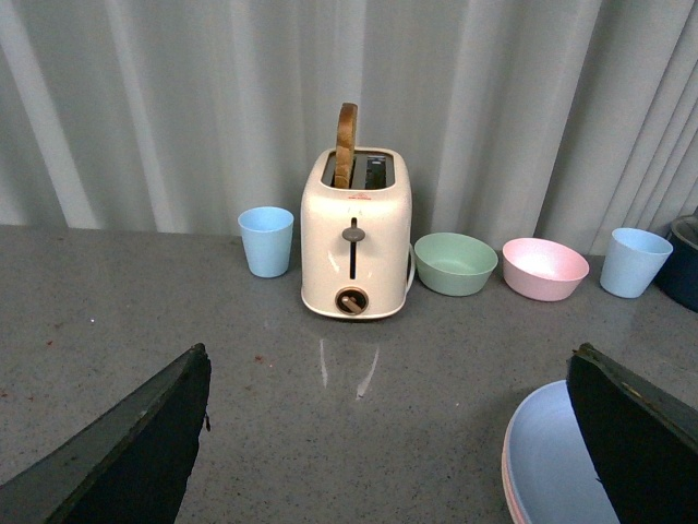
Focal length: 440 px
The depth of pixel 98,281 is 626 mm.
Seen from the camera, pixel 551,35 lies at a depth of 555 mm.
The picture puts pixel 483,364 at a depth of 507 mm.
The z-distance from the camera to pixel 194,94 is 644 mm.
In the real scene, pixel 98,281 and pixel 483,364 are separated by 541 mm, point to point.
From the lens, pixel 71,385 is about 457 mm away.
The camera depth at pixel 479,381 is 485 mm.
The distance between the camera and pixel 60,166 comes out to 701 mm.
